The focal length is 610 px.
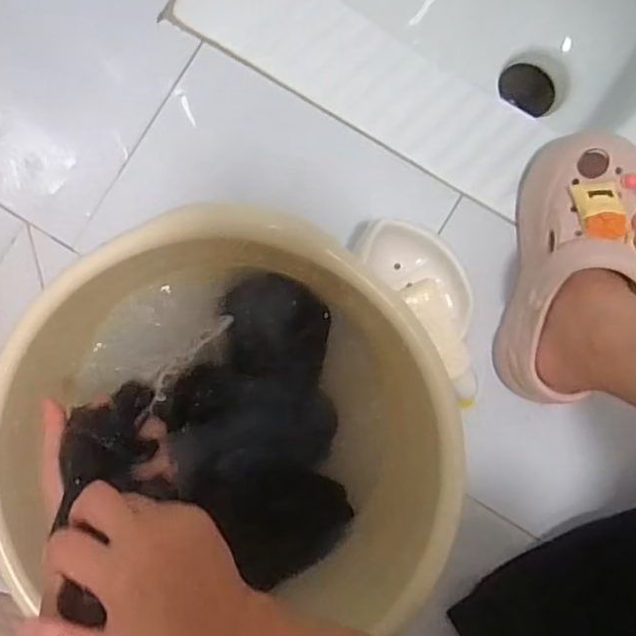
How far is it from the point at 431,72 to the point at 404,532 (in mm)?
427

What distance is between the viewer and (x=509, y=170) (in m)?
0.616

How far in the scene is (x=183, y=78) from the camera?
1.923 ft

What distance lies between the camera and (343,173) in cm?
60.9

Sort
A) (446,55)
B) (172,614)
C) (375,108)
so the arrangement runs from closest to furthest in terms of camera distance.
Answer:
(172,614)
(375,108)
(446,55)

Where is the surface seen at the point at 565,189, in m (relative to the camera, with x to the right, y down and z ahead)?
(0.213, -0.115, 0.543)

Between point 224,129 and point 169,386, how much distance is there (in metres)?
0.260

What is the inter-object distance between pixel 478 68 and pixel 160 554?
0.677 m

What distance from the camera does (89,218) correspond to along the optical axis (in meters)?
0.584

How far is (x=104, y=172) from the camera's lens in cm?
58.8

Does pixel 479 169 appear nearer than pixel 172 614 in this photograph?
No

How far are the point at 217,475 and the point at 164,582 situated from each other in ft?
0.702

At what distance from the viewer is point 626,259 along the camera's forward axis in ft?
1.681

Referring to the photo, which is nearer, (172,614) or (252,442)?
(172,614)

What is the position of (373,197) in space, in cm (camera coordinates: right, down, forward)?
(5.5, -12.5, 61.6)

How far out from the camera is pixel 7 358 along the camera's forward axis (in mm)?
413

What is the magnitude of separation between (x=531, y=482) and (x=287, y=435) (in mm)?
257

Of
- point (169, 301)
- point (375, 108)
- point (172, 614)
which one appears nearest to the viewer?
point (172, 614)

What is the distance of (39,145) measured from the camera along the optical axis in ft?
1.951

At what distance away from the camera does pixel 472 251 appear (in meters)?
0.618

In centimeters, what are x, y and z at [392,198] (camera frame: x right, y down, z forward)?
(7.3, -12.3, 61.4)

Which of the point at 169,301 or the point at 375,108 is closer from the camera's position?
the point at 169,301

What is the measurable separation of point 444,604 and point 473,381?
21.9cm
